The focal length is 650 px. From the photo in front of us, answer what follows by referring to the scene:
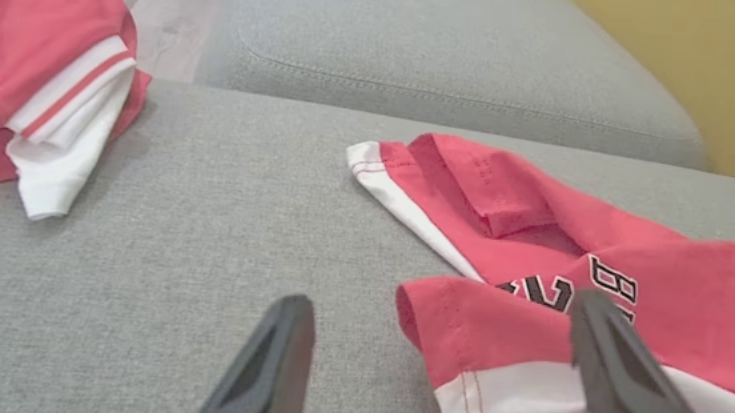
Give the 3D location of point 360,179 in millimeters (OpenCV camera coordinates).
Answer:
(-3, -14, 344)

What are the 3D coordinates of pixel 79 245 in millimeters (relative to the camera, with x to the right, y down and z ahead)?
(-116, 16, 274)

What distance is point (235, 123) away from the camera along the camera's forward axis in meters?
0.406

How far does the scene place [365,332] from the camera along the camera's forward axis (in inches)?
10.16

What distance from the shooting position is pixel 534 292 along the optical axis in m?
0.239

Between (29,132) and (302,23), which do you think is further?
(302,23)

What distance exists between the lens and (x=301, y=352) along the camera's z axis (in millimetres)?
96

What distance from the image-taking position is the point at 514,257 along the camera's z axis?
301 mm

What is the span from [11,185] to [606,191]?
1.088 feet

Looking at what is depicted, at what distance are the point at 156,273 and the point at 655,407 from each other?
226 mm

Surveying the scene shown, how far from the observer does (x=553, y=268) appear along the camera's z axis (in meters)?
0.293

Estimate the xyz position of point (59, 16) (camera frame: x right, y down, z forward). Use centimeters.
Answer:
(-14.7, -9.1, 33.4)

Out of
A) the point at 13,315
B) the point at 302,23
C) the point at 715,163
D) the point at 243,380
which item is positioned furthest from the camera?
the point at 715,163

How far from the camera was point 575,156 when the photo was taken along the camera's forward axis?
1.540ft

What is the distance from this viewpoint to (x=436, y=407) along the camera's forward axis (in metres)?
0.233

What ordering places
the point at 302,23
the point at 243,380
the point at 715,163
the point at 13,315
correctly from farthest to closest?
the point at 715,163, the point at 302,23, the point at 13,315, the point at 243,380

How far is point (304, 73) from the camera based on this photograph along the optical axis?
0.623 metres

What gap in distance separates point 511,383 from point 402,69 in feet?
1.530

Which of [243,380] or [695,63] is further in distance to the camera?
[695,63]

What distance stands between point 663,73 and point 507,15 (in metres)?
0.261

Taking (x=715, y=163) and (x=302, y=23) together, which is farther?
(x=715, y=163)

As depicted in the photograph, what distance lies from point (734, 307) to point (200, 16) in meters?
1.617

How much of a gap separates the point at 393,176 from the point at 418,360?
4.95 inches
